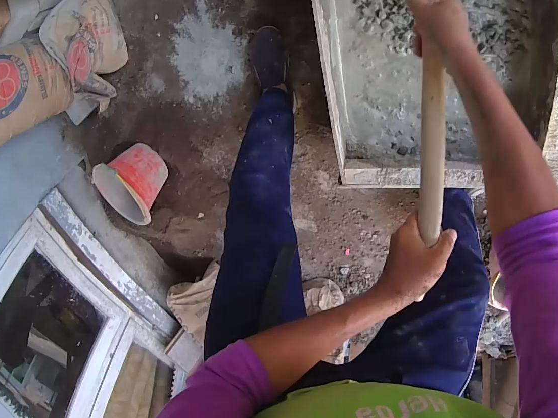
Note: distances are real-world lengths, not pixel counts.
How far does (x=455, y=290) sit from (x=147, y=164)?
994mm

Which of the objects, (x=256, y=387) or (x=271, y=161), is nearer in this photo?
(x=256, y=387)

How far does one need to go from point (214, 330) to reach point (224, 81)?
2.393ft

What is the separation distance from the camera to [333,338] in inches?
13.38

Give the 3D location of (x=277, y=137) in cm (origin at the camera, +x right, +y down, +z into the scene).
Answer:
(-0.5, -16.8, 71.6)

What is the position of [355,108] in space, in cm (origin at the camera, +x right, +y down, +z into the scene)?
(17.5, -24.5, 70.3)

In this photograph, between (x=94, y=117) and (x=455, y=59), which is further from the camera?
(x=94, y=117)

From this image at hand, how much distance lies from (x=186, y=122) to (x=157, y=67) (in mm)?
231

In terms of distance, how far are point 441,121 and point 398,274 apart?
0.20 meters

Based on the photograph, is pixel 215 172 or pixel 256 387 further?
pixel 215 172

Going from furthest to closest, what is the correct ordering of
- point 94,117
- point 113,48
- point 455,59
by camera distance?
point 94,117, point 113,48, point 455,59

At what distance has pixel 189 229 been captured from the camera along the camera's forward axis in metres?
1.27

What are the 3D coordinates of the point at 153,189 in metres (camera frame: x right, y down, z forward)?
(-0.456, -0.075, 1.054)

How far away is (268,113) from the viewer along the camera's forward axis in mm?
736

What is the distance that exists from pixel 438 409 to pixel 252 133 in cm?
63.4

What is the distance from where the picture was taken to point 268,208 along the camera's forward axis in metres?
0.55

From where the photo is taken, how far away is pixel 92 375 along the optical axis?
100.1 cm

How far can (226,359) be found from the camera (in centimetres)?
32.5

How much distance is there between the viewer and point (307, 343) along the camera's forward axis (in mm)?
335

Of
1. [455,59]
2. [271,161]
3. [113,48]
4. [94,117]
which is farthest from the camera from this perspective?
[94,117]

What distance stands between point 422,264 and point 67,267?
1293 millimetres

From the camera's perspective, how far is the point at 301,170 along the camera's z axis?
40.68 inches

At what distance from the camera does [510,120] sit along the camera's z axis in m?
0.25
